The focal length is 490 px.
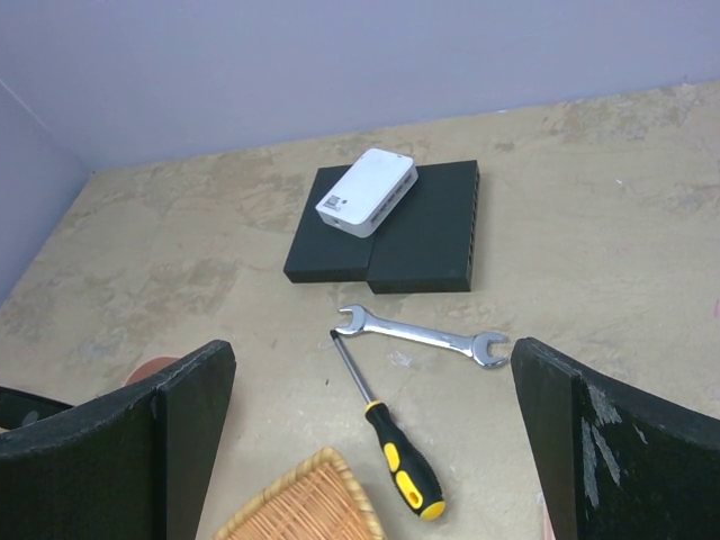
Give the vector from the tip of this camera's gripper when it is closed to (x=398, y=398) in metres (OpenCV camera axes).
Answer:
(0.030, 0.084, 0.277)

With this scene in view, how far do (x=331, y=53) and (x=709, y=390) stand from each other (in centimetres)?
52.8

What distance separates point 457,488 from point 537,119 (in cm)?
42.7

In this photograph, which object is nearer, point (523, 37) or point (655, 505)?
point (655, 505)

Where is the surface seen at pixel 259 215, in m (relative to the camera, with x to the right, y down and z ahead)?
(-0.130, -0.071, 0.641)

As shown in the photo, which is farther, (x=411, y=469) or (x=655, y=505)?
(x=411, y=469)

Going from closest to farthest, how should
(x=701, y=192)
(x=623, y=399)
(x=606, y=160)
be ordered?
1. (x=623, y=399)
2. (x=701, y=192)
3. (x=606, y=160)

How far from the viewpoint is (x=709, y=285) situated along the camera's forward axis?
0.390 m

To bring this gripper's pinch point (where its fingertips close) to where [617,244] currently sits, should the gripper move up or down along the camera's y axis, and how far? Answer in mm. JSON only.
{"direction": "up", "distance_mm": 52}

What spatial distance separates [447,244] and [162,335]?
0.341 metres

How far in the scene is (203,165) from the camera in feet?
2.495

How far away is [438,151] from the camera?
1.971 ft

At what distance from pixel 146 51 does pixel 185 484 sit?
690 millimetres

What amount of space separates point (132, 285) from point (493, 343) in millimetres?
470

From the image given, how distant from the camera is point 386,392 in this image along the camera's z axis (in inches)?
17.02

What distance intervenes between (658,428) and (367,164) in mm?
500

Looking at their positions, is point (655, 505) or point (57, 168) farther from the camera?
point (57, 168)

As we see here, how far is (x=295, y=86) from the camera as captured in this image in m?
0.654

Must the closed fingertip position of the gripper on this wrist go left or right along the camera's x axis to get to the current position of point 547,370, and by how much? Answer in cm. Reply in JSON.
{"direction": "right", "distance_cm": 4.2}

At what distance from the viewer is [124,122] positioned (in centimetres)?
77.4

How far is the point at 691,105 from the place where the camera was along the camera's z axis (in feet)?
1.673

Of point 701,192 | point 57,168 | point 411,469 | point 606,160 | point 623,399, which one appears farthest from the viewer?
point 57,168

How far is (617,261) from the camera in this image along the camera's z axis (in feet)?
1.413

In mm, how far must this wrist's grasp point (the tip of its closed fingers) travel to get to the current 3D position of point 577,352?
306

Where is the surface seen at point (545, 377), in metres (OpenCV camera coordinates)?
(0.046, 0.027, 0.119)

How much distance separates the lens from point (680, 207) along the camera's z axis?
441mm

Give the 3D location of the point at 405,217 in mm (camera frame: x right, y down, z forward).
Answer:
(49, -55, 517)
